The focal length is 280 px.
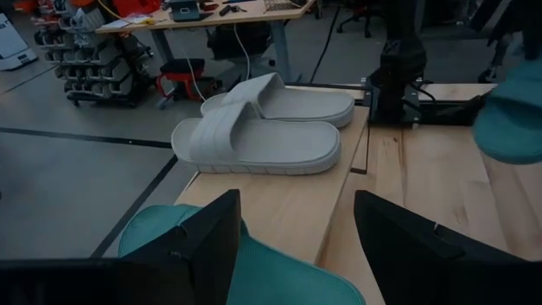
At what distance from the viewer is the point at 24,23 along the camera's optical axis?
15.411 feet

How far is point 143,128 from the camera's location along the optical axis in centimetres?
250.3

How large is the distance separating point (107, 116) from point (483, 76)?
3.41m

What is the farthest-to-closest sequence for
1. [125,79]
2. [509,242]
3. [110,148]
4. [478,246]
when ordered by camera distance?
[125,79] → [110,148] → [509,242] → [478,246]

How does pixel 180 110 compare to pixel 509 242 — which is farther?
pixel 180 110

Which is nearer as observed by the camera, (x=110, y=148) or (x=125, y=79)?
(x=110, y=148)

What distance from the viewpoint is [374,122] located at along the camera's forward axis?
26.21 inches

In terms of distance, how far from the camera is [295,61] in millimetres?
3059

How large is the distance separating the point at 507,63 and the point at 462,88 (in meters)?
1.86

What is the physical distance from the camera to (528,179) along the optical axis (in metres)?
0.48

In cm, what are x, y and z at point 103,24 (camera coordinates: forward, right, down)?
(245.4, -147.1, -112.3)

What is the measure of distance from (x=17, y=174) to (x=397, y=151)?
9.417 feet

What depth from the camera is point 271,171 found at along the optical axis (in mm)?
372

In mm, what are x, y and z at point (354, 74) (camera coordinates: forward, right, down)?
(2634, 790, -732)

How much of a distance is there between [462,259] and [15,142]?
11.854 ft

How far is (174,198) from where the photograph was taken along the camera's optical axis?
1.77 metres

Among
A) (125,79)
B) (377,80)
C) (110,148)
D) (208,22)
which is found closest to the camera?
(377,80)

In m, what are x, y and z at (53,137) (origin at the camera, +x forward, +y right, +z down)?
(2.635, -2.063, -0.139)

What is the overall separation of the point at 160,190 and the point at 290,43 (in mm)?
2461

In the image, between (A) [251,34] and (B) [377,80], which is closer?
(B) [377,80]

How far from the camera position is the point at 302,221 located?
31.7 cm

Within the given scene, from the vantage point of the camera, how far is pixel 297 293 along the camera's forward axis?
9.37 inches

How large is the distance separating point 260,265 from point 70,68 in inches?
132.44
